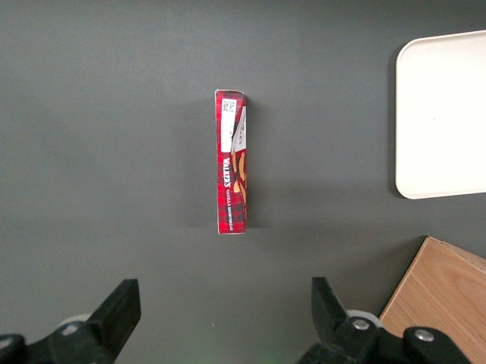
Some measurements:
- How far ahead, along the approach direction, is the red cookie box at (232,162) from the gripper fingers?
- around 0.276 metres
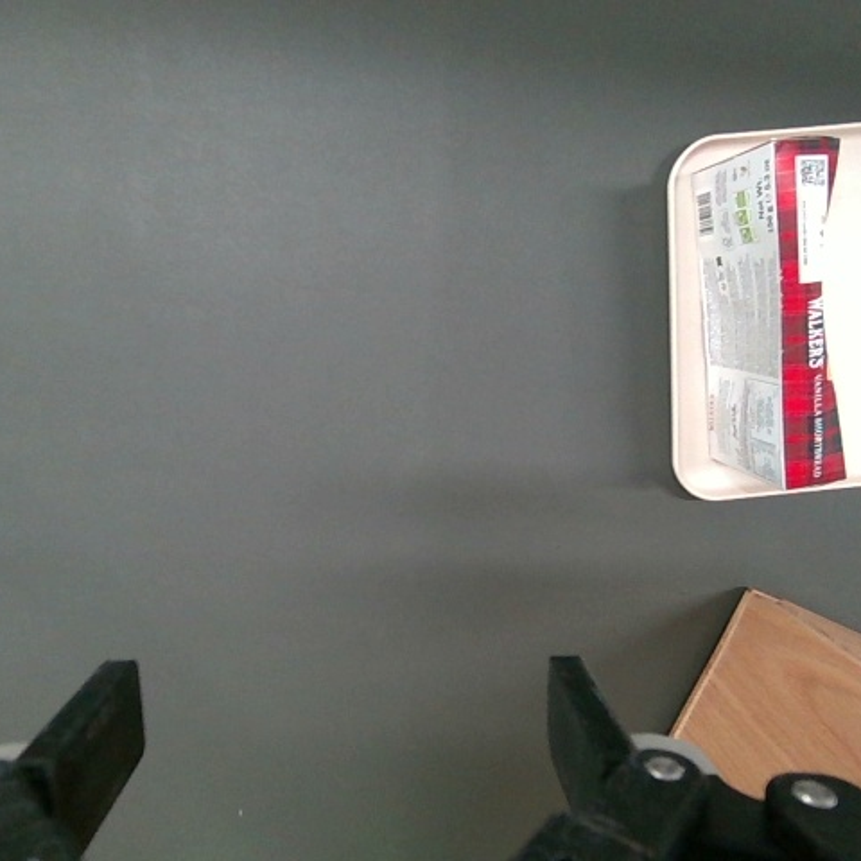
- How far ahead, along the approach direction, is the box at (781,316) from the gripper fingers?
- around 0.273 metres
